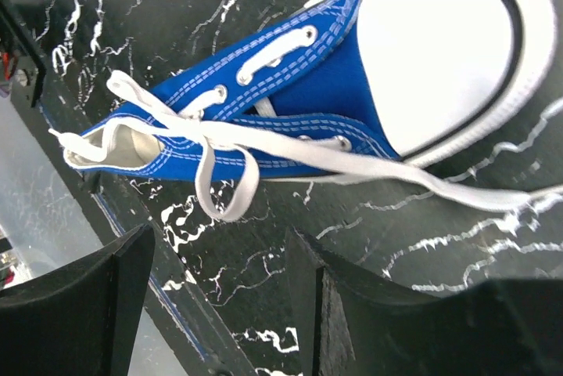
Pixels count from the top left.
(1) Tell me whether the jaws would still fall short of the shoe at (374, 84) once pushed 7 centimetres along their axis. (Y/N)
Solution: N
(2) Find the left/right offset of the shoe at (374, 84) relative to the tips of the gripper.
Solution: 6.3 centimetres right
